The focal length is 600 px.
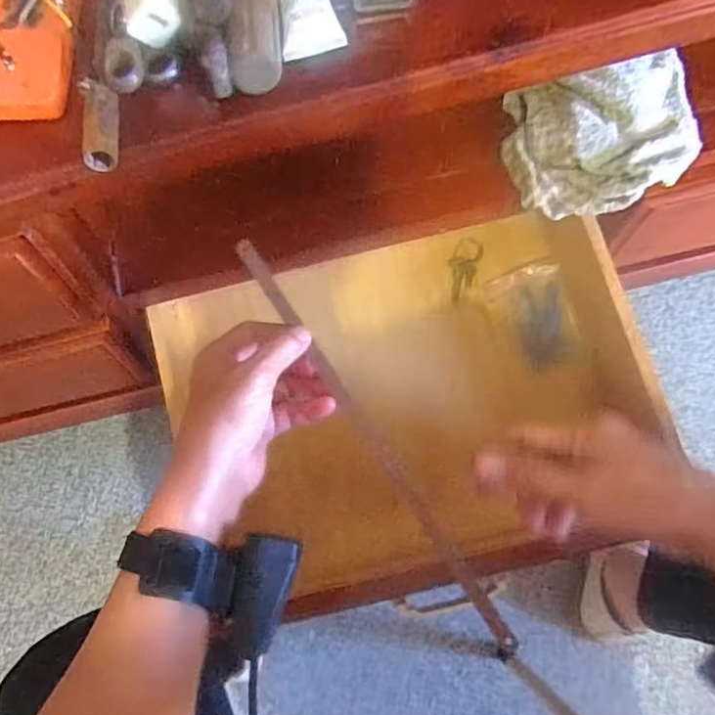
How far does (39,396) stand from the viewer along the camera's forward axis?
2.099 feet

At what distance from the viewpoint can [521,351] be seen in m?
0.673

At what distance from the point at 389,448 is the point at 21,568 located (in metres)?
0.560

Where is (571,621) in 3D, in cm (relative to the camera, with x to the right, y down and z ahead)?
(26.5, 33.9, 77.8)

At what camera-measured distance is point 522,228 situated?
0.712m

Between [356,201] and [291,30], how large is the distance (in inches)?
8.41

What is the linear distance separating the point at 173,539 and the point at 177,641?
2.11 inches

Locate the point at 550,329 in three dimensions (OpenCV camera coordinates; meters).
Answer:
(0.193, -0.023, 0.677)

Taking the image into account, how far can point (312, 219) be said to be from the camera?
593 millimetres

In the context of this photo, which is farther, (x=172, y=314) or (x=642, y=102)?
(x=172, y=314)

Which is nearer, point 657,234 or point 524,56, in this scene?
point 524,56

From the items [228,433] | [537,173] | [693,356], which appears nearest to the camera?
[228,433]

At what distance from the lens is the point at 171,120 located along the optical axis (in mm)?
404

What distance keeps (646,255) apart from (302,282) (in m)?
0.376

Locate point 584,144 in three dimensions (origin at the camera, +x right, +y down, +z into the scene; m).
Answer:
(0.183, -0.173, 0.570)

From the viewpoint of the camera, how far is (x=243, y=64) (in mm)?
361

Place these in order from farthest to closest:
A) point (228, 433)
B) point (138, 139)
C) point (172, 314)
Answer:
point (172, 314) > point (138, 139) > point (228, 433)

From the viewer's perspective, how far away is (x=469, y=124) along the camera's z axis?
1.906 ft

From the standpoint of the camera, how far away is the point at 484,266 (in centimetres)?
70.1

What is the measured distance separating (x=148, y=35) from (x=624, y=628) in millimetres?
743

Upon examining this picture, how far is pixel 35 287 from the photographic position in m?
0.450

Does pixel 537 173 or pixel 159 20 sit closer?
pixel 159 20

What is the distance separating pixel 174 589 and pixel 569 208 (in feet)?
1.525
